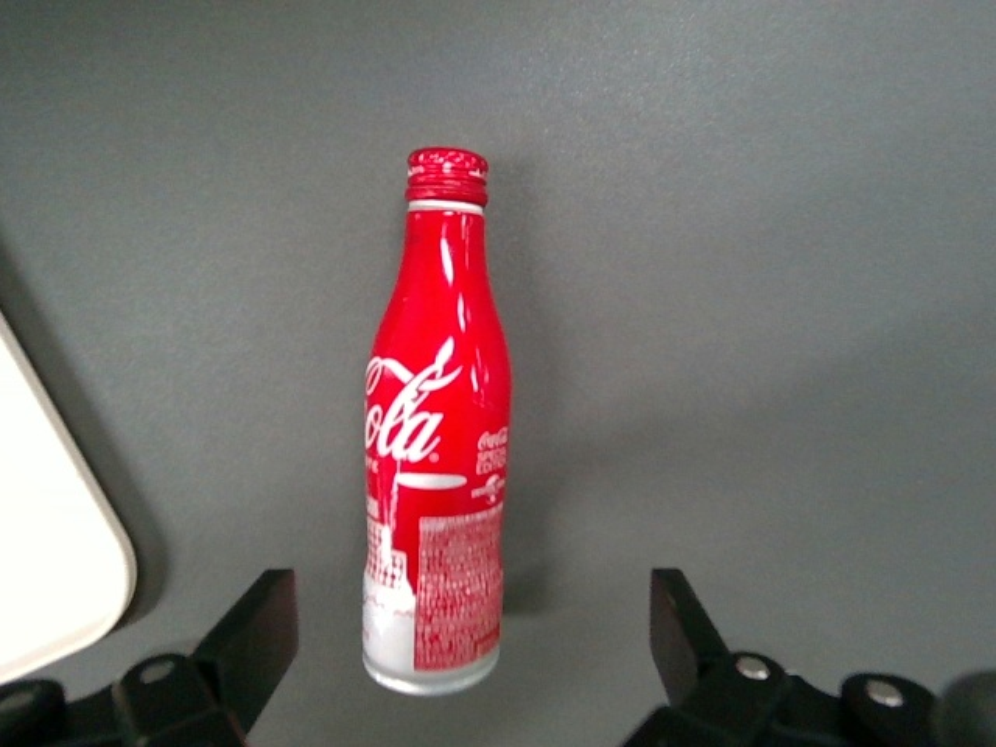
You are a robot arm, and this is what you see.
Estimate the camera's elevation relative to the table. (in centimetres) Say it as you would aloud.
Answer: twenty-four centimetres
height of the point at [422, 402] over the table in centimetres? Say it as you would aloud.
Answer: five centimetres
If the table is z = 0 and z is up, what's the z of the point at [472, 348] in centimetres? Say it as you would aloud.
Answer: four centimetres
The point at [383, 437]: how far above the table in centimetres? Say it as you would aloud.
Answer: five centimetres
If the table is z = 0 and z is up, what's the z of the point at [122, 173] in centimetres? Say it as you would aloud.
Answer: zero centimetres
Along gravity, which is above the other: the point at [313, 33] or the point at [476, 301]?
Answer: the point at [476, 301]
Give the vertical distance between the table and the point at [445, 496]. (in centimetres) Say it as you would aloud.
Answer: five centimetres
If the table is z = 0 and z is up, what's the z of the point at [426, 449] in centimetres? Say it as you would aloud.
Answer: five centimetres
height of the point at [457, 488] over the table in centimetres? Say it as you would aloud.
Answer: five centimetres
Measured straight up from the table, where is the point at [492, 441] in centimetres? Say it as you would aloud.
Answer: four centimetres
